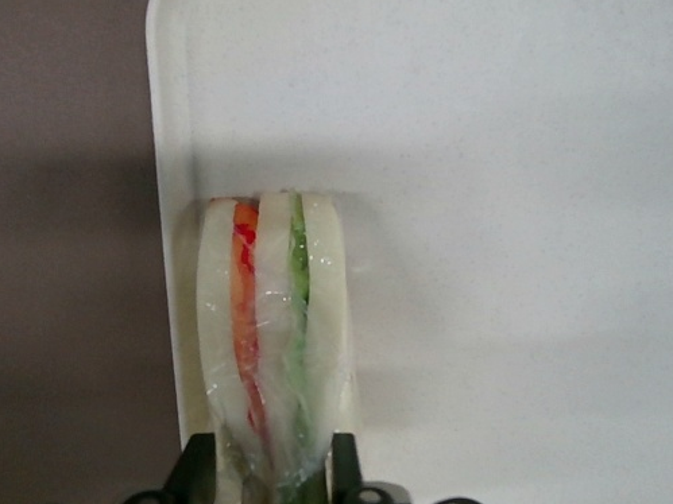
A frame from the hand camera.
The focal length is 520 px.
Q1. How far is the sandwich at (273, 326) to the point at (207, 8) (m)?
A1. 0.114

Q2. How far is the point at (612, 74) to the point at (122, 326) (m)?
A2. 0.213

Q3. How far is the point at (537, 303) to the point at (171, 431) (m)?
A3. 0.164

